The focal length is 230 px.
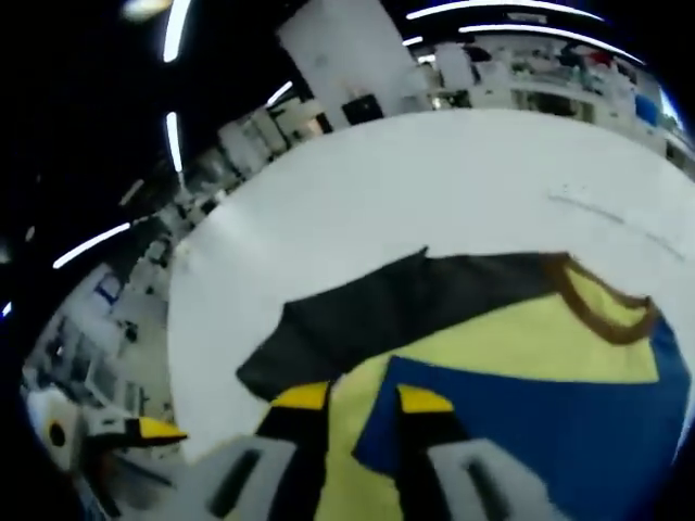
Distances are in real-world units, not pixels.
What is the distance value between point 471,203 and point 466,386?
0.231 m

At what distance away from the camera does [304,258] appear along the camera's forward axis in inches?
12.95

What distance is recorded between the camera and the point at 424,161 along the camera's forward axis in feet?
1.313

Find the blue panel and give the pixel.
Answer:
(565,429)

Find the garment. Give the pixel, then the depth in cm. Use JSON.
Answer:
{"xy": [521, 341], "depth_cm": 13.1}

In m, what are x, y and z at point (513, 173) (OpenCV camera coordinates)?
(0.248, -0.172, 0.268)

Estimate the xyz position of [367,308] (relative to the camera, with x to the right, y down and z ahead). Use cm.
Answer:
(1.1, 2.5, 21.3)

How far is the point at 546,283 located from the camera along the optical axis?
146mm

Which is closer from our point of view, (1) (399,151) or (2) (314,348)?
(2) (314,348)

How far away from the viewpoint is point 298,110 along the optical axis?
13.247ft

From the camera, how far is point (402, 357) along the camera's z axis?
0.166m

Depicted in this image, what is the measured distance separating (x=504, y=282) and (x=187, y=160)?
5.948m

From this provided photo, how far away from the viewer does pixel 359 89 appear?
1783mm

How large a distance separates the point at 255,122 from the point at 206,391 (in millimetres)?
5819

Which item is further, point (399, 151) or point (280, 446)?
point (399, 151)

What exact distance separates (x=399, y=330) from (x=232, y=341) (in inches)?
8.94

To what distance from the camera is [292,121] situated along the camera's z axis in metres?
4.216

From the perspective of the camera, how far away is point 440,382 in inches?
5.54

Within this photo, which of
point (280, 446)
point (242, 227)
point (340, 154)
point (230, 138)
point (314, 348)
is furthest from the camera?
point (230, 138)

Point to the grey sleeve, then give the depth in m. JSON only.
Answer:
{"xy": [402, 309], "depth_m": 0.196}
